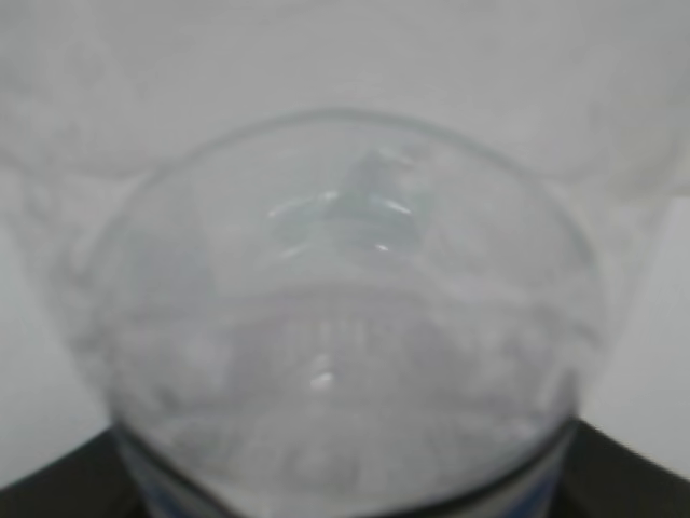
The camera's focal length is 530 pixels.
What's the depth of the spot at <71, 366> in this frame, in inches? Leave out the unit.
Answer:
11.1
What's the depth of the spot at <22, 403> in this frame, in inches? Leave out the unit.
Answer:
10.4
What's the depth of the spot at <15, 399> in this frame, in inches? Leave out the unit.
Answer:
10.5
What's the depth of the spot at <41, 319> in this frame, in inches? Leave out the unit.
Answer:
12.2
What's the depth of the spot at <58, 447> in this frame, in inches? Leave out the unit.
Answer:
9.6
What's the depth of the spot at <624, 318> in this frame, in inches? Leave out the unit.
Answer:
10.7
